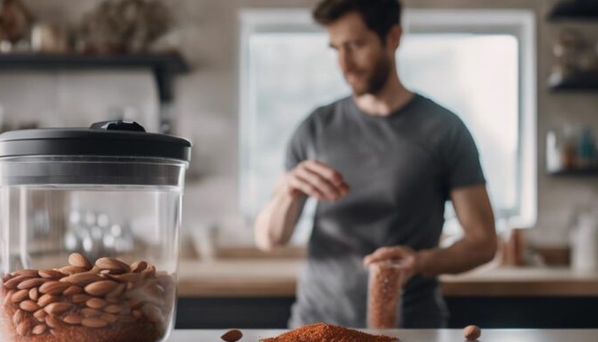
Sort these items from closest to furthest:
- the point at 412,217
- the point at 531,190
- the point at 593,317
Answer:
the point at 412,217
the point at 593,317
the point at 531,190

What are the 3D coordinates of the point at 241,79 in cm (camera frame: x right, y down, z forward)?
(-25, -40, 337)

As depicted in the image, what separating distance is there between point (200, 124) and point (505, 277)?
1.44 metres

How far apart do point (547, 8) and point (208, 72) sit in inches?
59.1

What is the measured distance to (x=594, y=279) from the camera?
2.64m

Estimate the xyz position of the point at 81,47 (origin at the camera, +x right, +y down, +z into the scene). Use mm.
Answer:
(-885, -504, 3133)

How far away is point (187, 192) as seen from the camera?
10.9ft

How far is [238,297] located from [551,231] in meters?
1.49

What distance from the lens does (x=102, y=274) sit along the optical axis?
2.96 ft

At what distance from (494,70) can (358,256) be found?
183 centimetres

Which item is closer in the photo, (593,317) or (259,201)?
(593,317)

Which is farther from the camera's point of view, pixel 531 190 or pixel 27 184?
pixel 531 190

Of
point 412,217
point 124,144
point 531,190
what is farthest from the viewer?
point 531,190

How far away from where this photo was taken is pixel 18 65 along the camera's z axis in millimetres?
3268

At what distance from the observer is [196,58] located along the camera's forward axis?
335 cm

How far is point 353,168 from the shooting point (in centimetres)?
189

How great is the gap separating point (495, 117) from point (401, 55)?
50cm

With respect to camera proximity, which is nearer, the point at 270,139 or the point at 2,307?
the point at 2,307

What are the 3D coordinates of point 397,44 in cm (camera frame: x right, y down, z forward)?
(26, -33, 201)

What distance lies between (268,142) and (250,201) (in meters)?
0.27

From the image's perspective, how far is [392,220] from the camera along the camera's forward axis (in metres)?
1.83

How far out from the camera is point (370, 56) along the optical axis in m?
1.92

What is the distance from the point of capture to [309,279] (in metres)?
1.89
